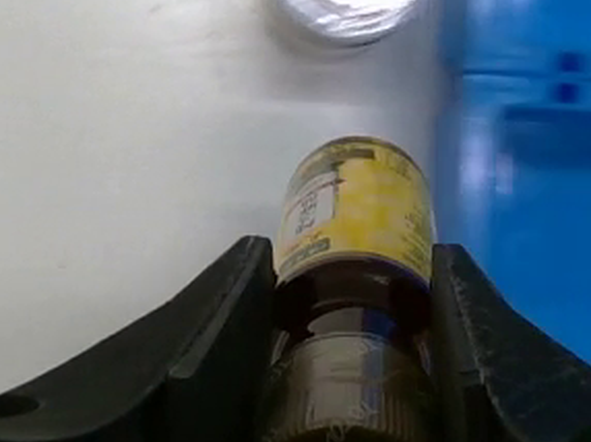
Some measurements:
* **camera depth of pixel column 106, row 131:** 37.3 centimetres
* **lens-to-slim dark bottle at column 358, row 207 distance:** 14.4 centimetres
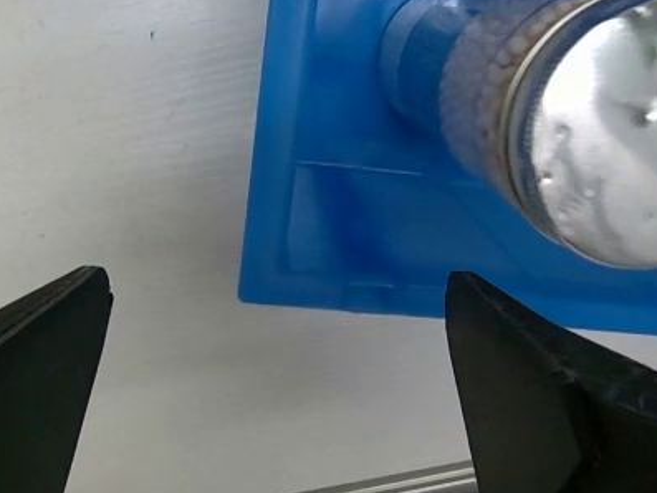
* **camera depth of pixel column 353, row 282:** 18.3 centimetres
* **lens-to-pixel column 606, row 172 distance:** 13.1 centimetres
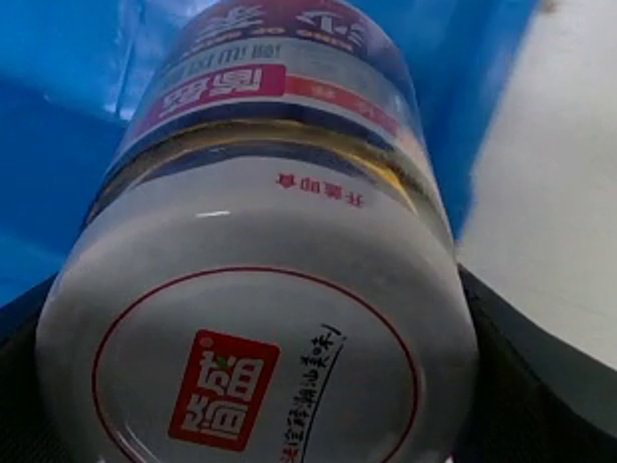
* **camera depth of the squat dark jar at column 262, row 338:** 10.2 centimetres
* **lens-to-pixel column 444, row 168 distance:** 22.7 centimetres
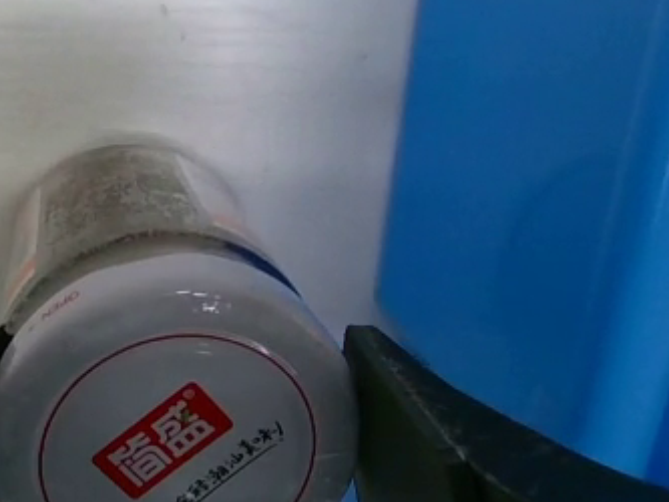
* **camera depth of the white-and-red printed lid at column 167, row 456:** 11.7 centimetres
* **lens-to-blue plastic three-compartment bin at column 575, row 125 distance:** 13.2 centimetres
